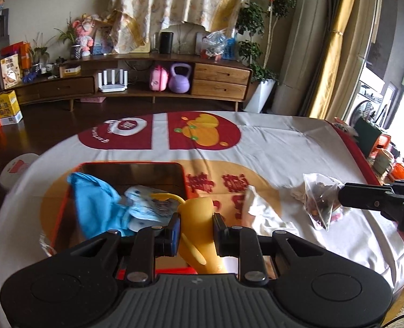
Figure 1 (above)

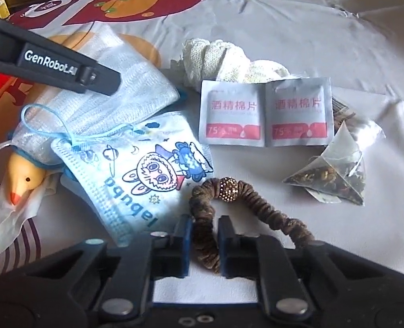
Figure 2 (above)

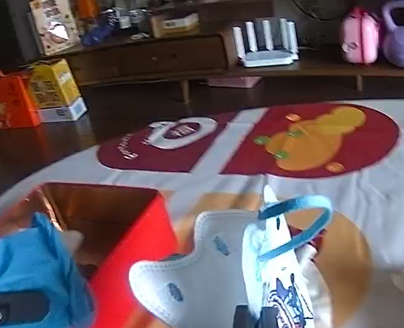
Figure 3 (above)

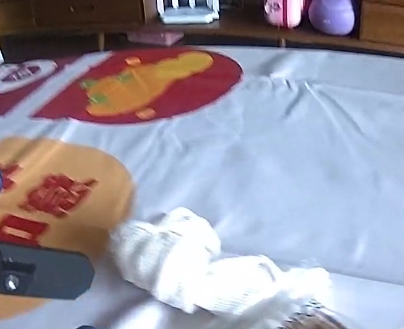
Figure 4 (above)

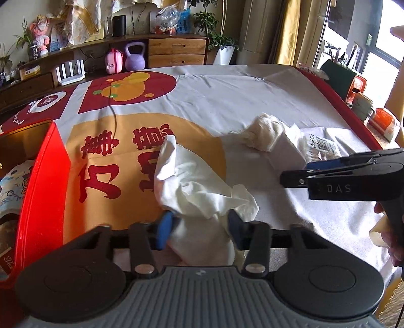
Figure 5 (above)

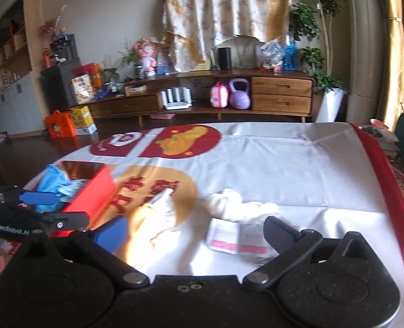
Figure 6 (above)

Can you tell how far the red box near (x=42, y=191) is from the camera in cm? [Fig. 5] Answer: 11.5 cm or so.
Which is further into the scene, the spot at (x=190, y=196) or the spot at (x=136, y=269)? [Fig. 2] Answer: The spot at (x=190, y=196) lies farther out.
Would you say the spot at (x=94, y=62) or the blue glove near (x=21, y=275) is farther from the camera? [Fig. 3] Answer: The spot at (x=94, y=62), I'd say.
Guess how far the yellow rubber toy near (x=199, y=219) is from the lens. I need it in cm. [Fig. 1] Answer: Around 13.9 cm.
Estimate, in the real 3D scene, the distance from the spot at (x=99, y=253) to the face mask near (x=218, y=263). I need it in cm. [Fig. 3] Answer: roughly 34.4 cm
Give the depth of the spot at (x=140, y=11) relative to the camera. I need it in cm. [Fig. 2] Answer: 41.5 cm or so.
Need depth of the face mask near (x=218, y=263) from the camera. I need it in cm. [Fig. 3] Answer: It's about 16.1 cm away.
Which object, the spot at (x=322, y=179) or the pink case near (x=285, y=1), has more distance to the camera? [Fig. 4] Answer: The pink case near (x=285, y=1) sits farther back.
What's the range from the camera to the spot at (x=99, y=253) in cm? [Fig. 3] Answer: About 47.9 cm from the camera.
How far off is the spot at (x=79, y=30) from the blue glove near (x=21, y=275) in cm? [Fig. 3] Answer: My estimate is 233.7 cm.
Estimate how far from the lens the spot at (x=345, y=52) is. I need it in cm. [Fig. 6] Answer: 130.6 cm.
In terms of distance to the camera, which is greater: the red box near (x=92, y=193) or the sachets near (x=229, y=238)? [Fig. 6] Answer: Probably the red box.
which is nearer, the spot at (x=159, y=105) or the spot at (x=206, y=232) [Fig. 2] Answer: The spot at (x=206, y=232) is in front.
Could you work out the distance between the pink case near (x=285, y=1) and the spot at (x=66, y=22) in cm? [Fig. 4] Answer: Approximately 96.9 cm.
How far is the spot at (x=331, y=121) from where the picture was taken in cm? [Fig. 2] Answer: Somewhere near 19.1 cm.
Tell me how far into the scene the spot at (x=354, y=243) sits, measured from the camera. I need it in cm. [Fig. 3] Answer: I'd say 40.8 cm.
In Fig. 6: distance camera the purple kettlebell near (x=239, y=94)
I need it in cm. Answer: I'd say 166.1 cm.
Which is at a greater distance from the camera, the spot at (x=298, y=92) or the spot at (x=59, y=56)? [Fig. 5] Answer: The spot at (x=59, y=56), I'd say.
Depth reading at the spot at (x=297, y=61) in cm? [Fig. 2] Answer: Somewhere near 30.8 cm.
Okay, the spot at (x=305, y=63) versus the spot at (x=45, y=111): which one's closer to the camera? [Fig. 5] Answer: That would be the spot at (x=45, y=111).
